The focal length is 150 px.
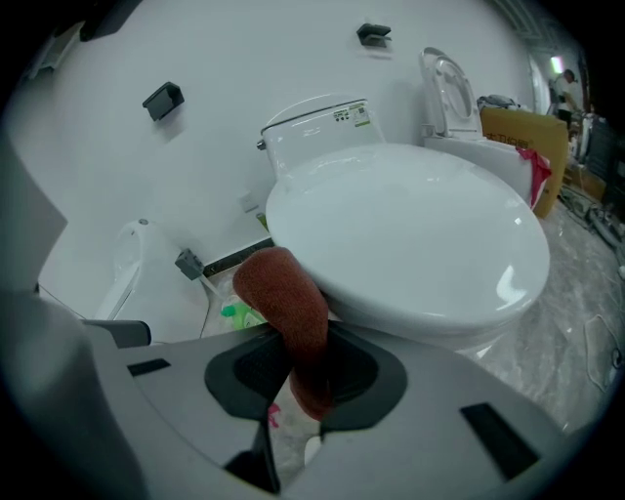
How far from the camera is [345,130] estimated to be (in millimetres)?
389

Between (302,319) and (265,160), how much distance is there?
0.803m

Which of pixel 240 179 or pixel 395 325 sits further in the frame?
pixel 240 179

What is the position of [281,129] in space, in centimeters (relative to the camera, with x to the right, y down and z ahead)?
(-9.2, -36.9, 37.8)

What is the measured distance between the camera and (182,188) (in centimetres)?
63.5

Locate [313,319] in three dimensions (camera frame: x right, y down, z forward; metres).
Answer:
(0.001, 0.042, 0.081)

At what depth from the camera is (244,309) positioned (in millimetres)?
421

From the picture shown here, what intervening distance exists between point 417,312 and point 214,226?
3.289 feet

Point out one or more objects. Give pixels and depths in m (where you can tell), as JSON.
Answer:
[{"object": "dark red cloth", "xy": [288, 308], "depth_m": 0.080}, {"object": "white toilet", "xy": [409, 234]}]

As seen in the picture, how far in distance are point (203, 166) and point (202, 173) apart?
3.7 cm

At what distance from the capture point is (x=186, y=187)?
63.7cm

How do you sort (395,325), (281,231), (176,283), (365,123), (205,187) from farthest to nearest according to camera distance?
(205,187)
(176,283)
(365,123)
(281,231)
(395,325)

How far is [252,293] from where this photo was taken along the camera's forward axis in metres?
0.081

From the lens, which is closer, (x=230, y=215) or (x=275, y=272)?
(x=275, y=272)

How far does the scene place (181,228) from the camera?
75.4cm

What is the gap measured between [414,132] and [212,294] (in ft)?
5.436

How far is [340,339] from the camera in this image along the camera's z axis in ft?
0.249

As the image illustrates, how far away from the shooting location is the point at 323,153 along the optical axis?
418 mm
